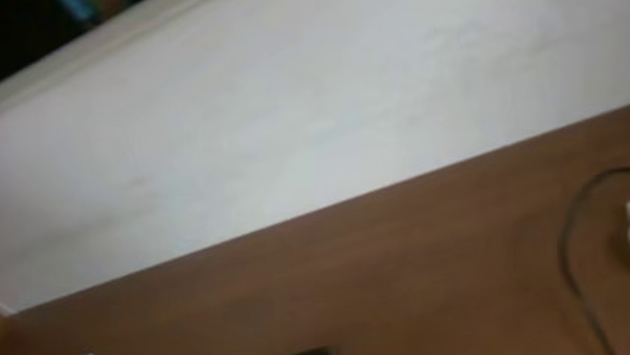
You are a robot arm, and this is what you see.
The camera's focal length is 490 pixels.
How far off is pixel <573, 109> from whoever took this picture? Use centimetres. 67.3 centimeters.
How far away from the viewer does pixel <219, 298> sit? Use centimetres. 78.1 centimeters.
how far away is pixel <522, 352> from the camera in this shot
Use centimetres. 46.6 centimeters.
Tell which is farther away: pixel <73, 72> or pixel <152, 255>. Pixel <152, 255>.
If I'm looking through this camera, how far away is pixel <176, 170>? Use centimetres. 81.7 centimeters.
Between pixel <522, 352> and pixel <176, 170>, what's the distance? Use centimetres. 58.3 centimeters.
